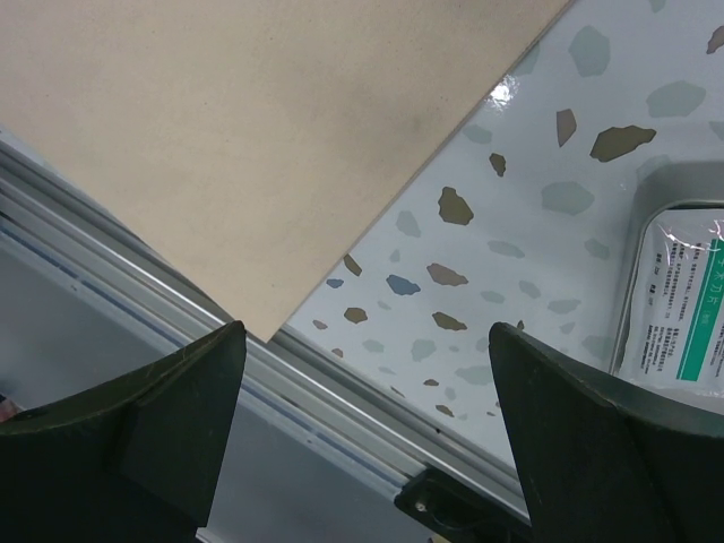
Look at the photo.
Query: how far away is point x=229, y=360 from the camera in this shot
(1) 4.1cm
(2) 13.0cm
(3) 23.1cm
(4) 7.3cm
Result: (2) 13.0cm
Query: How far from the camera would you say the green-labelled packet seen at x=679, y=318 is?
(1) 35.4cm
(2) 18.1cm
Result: (2) 18.1cm
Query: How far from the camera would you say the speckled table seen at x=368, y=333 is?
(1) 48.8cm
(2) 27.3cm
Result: (2) 27.3cm
